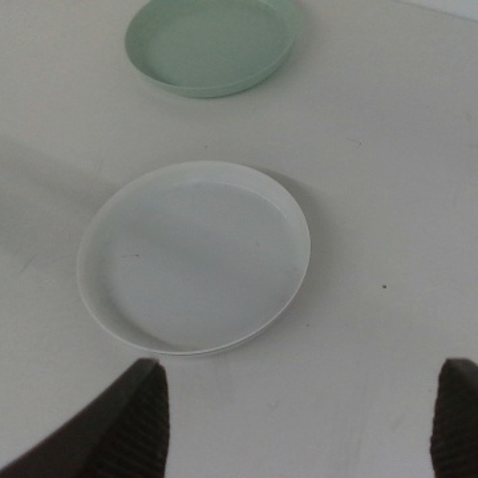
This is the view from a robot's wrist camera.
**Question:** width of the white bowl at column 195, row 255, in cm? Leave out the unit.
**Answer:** 18.6

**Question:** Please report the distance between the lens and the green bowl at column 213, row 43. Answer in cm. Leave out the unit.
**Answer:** 64.5

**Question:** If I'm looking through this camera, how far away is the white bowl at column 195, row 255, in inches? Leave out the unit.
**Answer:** 19.4

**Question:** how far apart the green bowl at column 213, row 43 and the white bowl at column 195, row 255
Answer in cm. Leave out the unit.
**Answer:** 27.2

